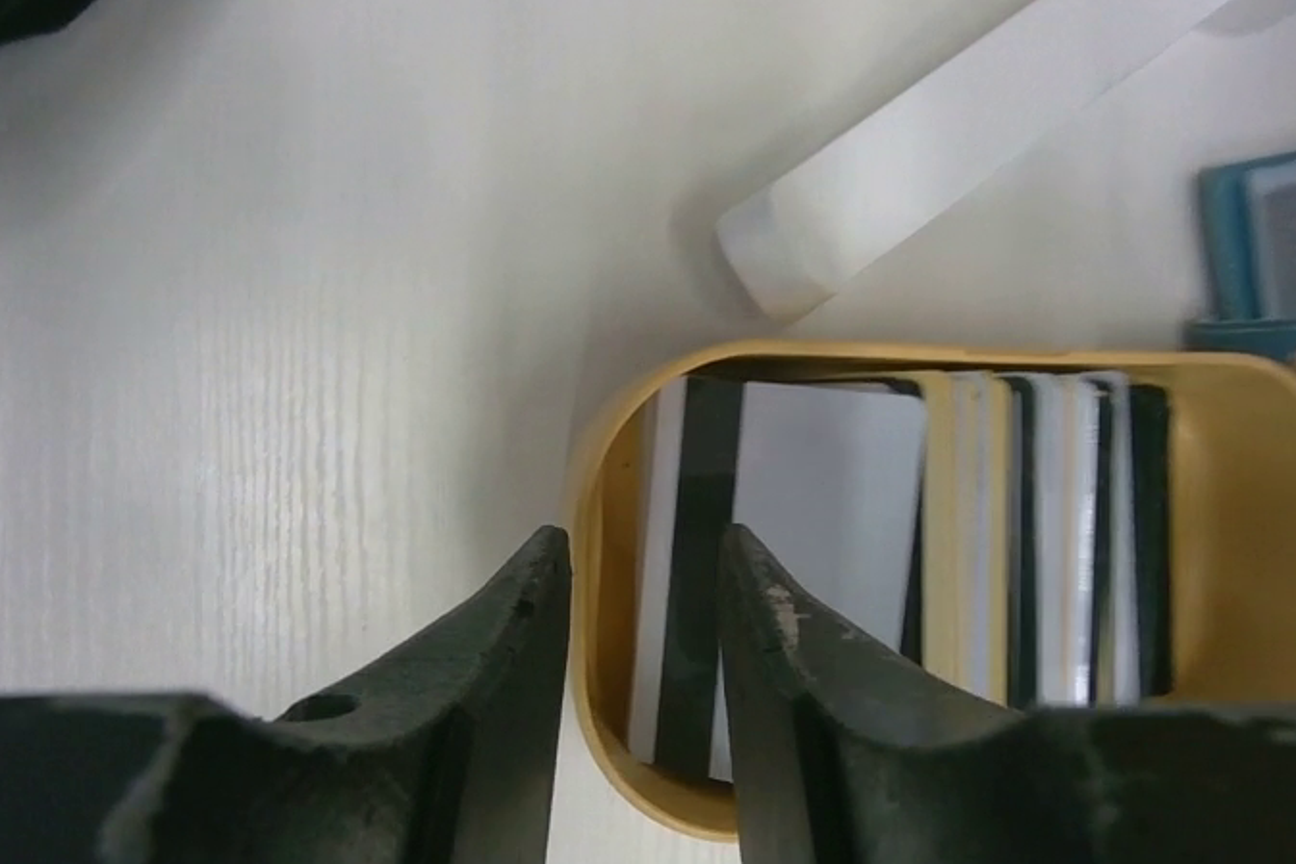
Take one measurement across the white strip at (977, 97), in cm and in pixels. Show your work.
True size ~ 2.7 cm
Edges: (951, 59), (1016, 153)
Size in the image = sqrt((1016 - 951)**2 + (153 - 59)**2) = 114 px
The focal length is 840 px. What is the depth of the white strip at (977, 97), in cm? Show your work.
Depth = focal length * true size / size in the image = 840 * 2.7 / 114 = 19.9 cm
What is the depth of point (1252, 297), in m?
0.234
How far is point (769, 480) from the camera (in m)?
0.169
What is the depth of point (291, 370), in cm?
18.5
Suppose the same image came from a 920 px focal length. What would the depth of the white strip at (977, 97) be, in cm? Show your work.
Depth = focal length * true size / size in the image = 920 * 2.7 / 114 = 21.8 cm
